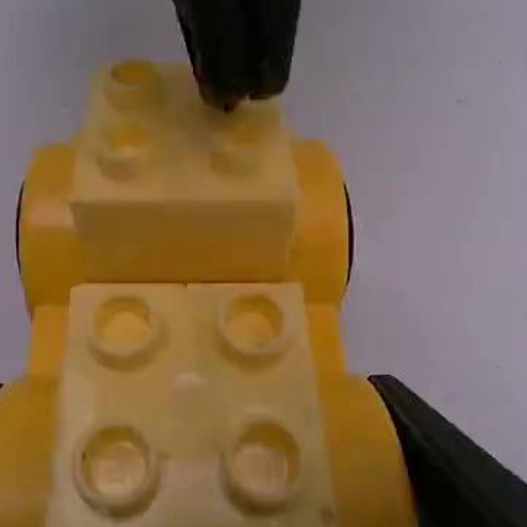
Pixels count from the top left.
my fingertips and the taxi at x=188, y=349, less than 4 cm apart? Write 1 for yes and 0 for no.
1
